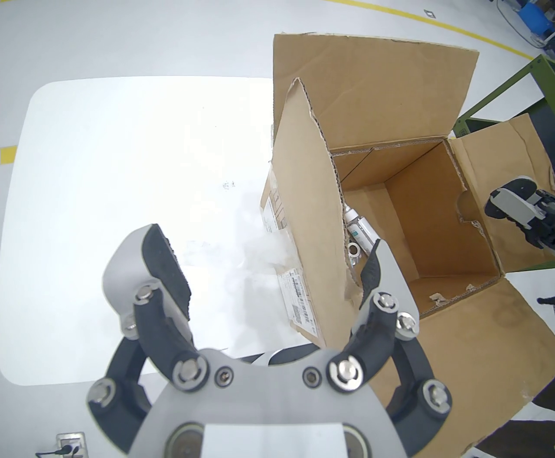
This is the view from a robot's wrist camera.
- the spot at (99, 67) distance to camera: 1100 mm
- the spot at (495, 244) depth: 289 mm
- nearest pick (the spot at (257, 11), the spot at (242, 130)): the spot at (242, 130)
- the spot at (60, 95) depth value: 400 mm
- depth reading for the spot at (154, 430): 50 mm
